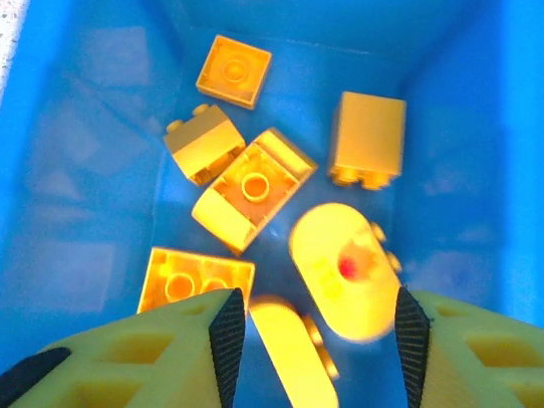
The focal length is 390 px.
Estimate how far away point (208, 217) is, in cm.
18.6
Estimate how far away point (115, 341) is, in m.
0.066
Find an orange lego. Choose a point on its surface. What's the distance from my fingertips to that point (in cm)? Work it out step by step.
Where the fingertips would meet: at (320, 310), depth ≈ 9.3 cm
Orange lego: at (236, 66), depth ≈ 21.2 cm
Ahead = object depth − fingertip depth = 21.2 − 9.3 = 11.9 cm
Right of the fingertips ≈ -4.4 cm
Down from the fingertips ≈ -8.8 cm
Straight-line distance = √(ahead² + right² + down²) = √(11.9² + (-4.4)² + (-8.8)²) = 15.4 cm
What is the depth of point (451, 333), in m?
0.068
